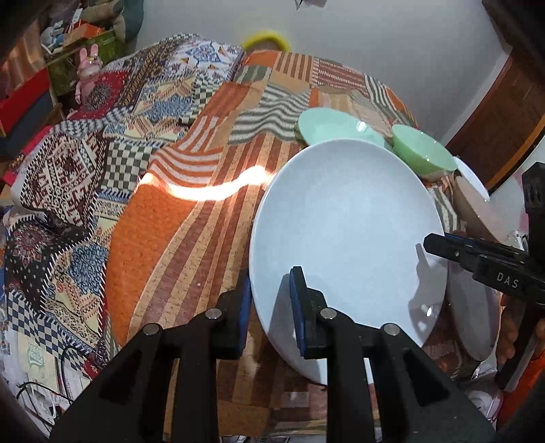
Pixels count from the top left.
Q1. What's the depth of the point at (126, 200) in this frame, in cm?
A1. 31.5 centimetres

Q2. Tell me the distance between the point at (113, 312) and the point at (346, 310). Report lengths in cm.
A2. 18.2 centimetres

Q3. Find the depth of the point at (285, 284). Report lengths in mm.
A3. 119 millimetres

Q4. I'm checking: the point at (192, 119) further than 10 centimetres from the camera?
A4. yes

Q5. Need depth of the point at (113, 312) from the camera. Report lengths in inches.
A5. 4.8 inches

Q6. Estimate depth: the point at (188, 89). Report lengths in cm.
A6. 39.3 centimetres

